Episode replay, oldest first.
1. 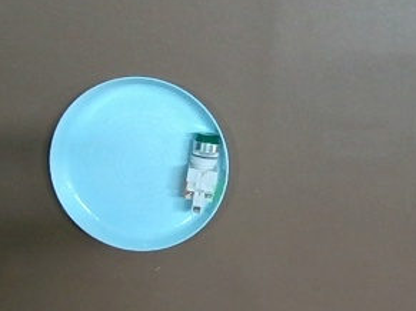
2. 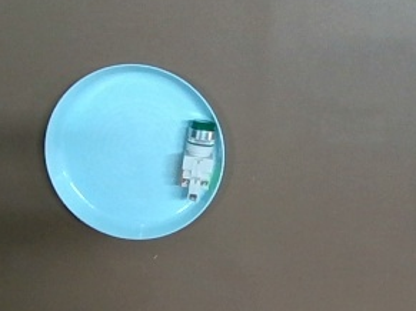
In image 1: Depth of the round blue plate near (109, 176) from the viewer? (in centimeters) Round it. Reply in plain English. Its depth is about 59 centimeters.
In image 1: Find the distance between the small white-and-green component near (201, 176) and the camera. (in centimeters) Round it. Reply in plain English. Estimated at 56 centimeters.
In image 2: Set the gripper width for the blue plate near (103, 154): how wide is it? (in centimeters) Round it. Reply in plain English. 19 centimeters
